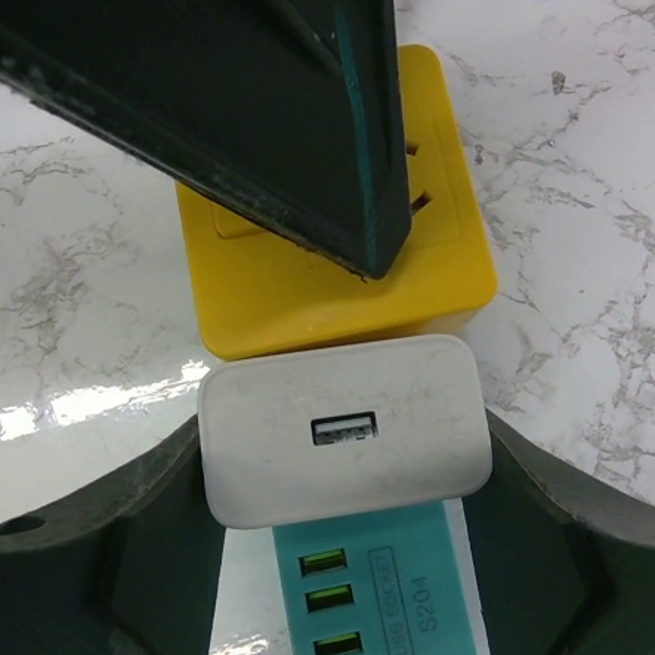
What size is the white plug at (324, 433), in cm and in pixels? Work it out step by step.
True size: about 5.4 cm
Edges: (202, 451), (484, 410)
Apparent size = sqrt((484 - 202)^2 + (451 - 410)^2) = 285 px
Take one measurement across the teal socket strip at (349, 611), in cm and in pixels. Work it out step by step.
True size: about 4.7 cm
Edges: (289, 622), (461, 593)
Apparent size = sqrt((461 - 289)^2 + (622 - 593)^2) = 174 px
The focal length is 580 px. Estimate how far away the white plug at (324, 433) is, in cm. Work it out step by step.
Depth = focal length * true size / apparent size = 580 * 5.4 / 285 = 11.0 cm
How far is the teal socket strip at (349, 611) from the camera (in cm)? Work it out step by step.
Depth = focal length * true size / apparent size = 580 * 4.7 / 174 = 15.7 cm
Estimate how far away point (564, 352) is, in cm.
20.6
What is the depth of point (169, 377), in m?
0.195
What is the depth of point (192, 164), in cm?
6.9
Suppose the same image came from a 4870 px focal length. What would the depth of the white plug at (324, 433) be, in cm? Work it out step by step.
Depth = focal length * true size / apparent size = 4870 * 5.4 / 285 = 92.3 cm
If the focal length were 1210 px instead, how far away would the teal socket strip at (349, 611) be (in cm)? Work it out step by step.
Depth = focal length * true size / apparent size = 1210 * 4.7 / 174 = 32.7 cm
